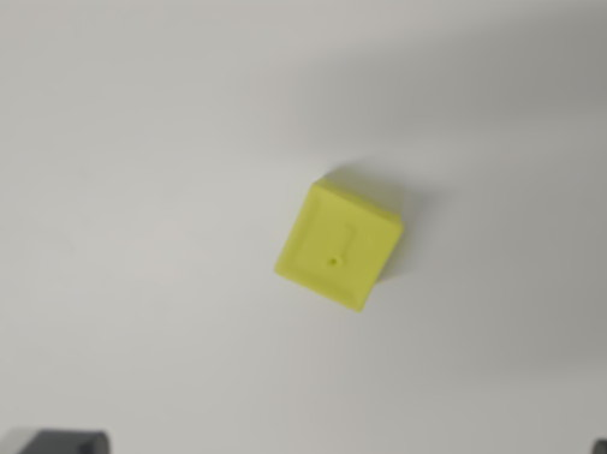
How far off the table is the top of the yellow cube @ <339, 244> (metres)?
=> 0.053 m
